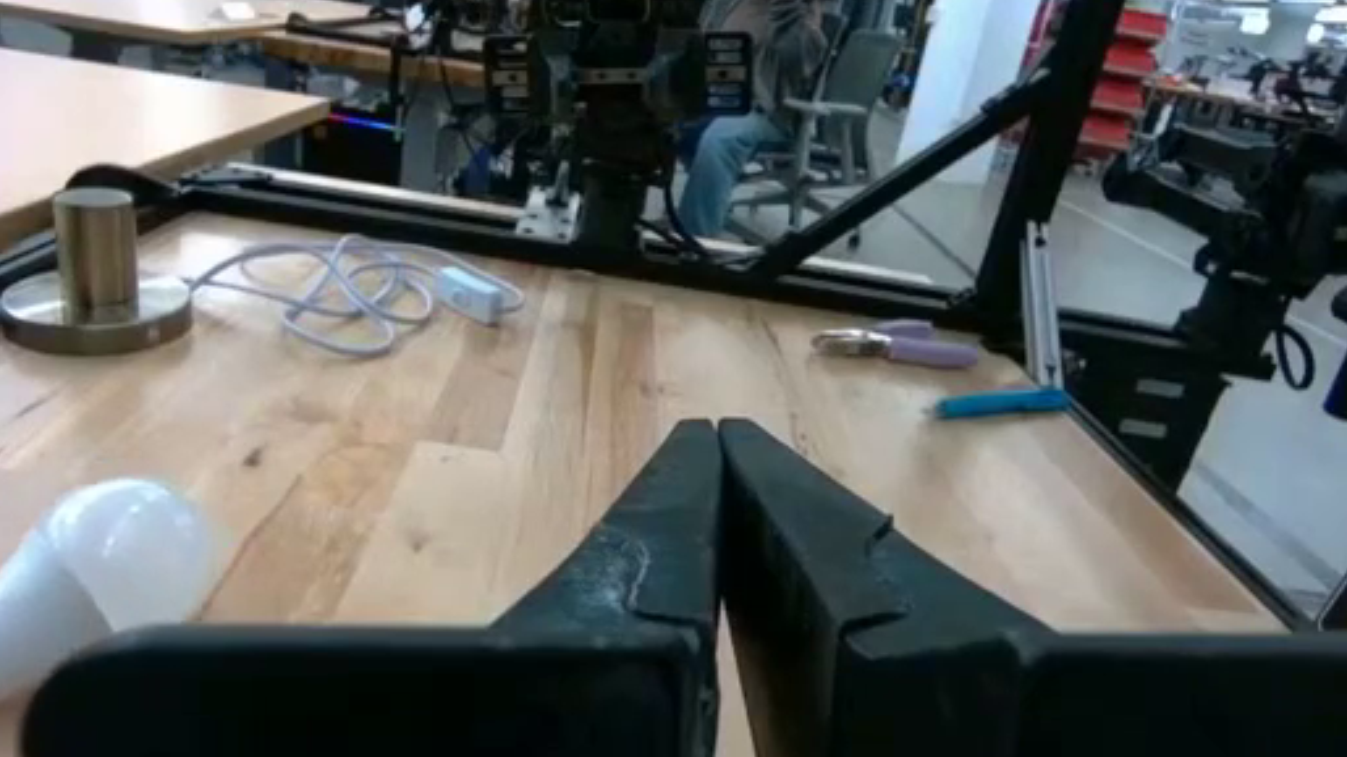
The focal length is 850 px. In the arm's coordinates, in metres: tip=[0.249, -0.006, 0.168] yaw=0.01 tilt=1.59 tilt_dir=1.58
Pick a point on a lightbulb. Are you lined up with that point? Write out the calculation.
Lightbulb: at (108, 569)
Going straight down, the gripper lands: below the picture
Offset right in the picture ~ -0.162 m
Offset up in the picture ~ 0.127 m
Picture right, in the arm's axes = (cos(yaw), sin(yaw)) = (cos(0.01), sin(0.01)) = (1.000, 0.010)
Picture up, in the arm's axes = (-sin(yaw), cos(yaw)) = (-0.010, 1.000)
Move = offset right * picture right + offset up * picture up = -0.162 * (1.000, 0.010) + 0.127 * (-0.010, 1.000) = (-0.163, 0.125) m
New position = tip + move = (0.249, -0.006) + (-0.163, 0.125) = (0.086, 0.119) m
Distance to move = sqrt((-0.163)**2 + 0.125**2) = 0.205 m
Lined up (within 0.02 m)? 0.205 >= 0.02, so no
